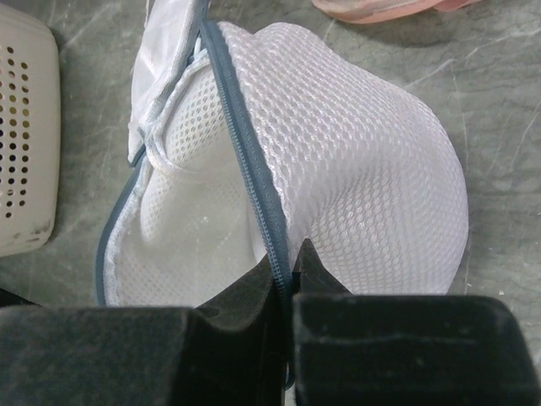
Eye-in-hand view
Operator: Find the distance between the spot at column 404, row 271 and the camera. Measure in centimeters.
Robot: Roughly 16.8 centimeters from the viewpoint.
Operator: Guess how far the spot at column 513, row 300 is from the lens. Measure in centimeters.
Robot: Looks like 20.1 centimeters.
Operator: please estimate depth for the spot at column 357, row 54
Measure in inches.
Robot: The spot at column 357, row 54 sits about 9.4 inches away.
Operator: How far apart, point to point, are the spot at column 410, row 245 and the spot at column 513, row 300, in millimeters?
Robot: They're about 96 millimeters apart.
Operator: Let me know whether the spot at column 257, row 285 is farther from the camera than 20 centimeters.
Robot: no
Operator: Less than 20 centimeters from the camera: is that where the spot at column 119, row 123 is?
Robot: no
